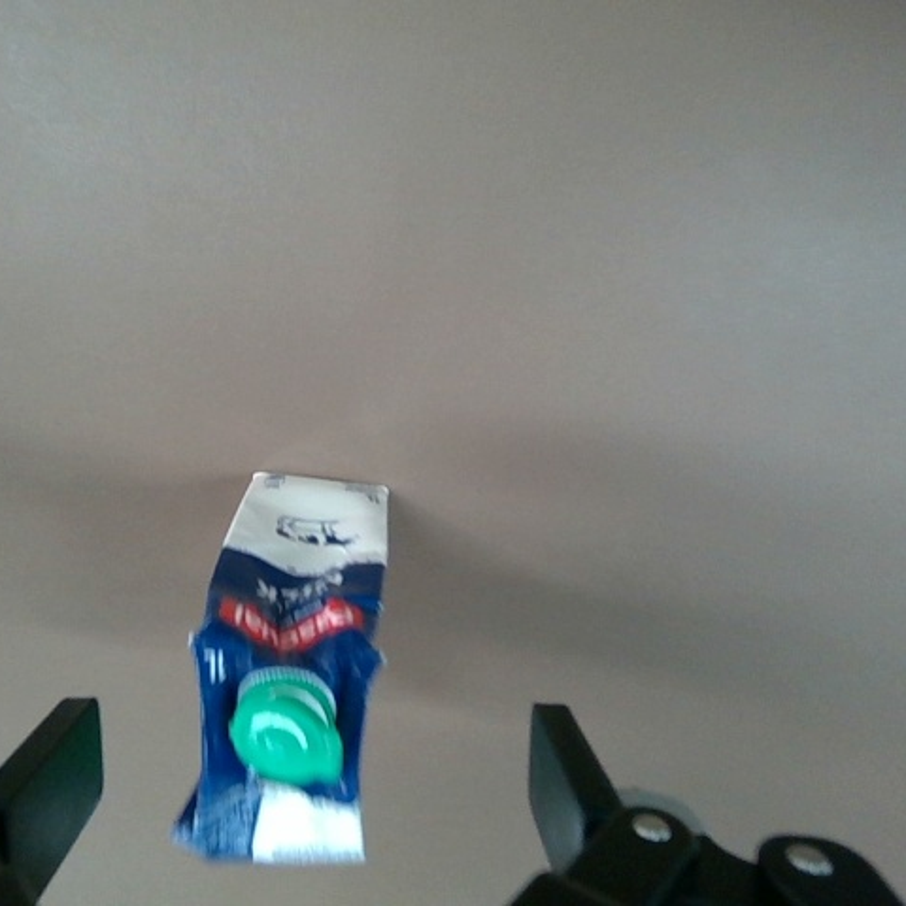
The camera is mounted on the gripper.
Q1. Q: in the gripper's own frame, how should the end effector translate to align with the green cap?
[A] left: 1.5 cm, up: 2.6 cm [B] left: 1.5 cm, down: 2.6 cm
A1. B

Q2. What's the along-axis gap between the gripper tips and the green cap?
[A] 1.4 cm [B] 5.1 cm [C] 2.7 cm [D] 0.7 cm
A2. B

